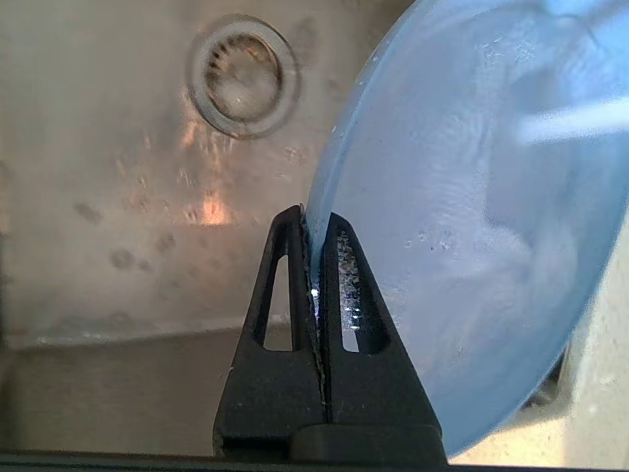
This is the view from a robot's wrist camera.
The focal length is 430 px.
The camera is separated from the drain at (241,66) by 42.7 centimeters.
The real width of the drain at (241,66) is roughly 11.5 centimeters.
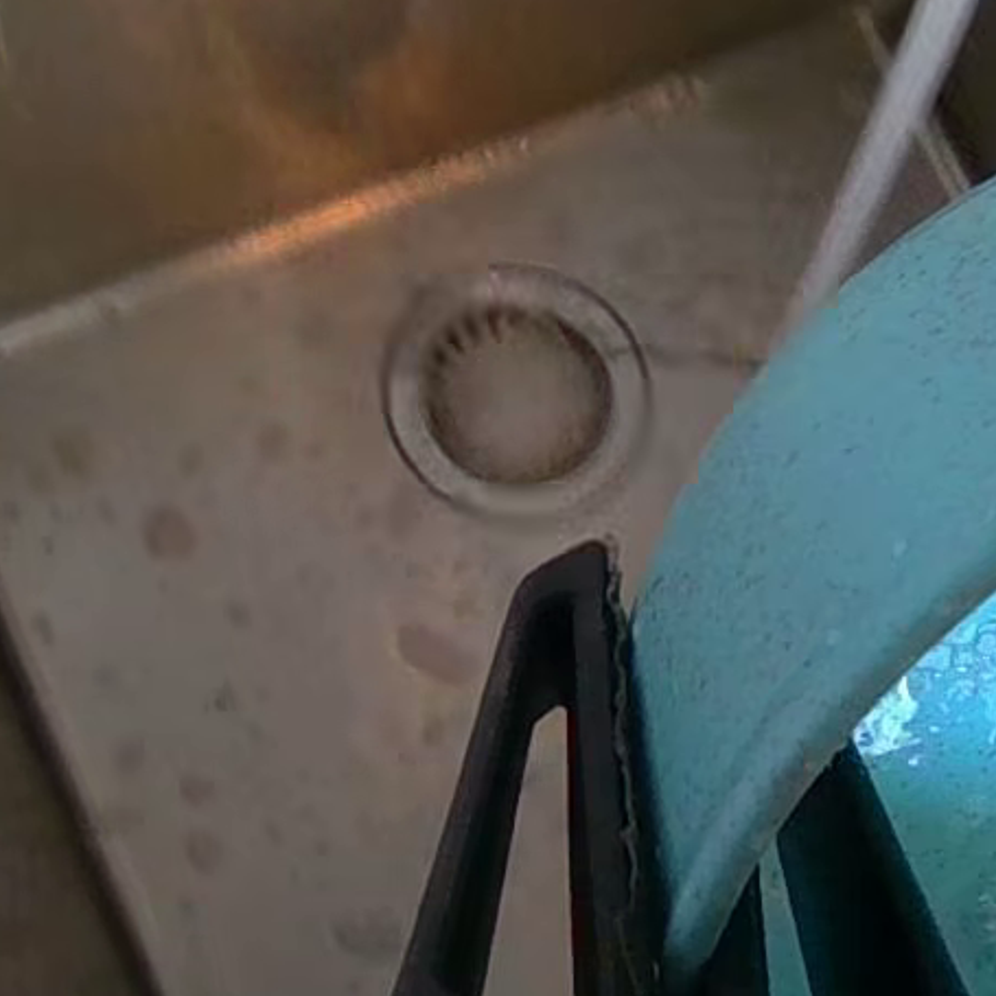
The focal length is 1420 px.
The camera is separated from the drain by 61.9 centimeters.
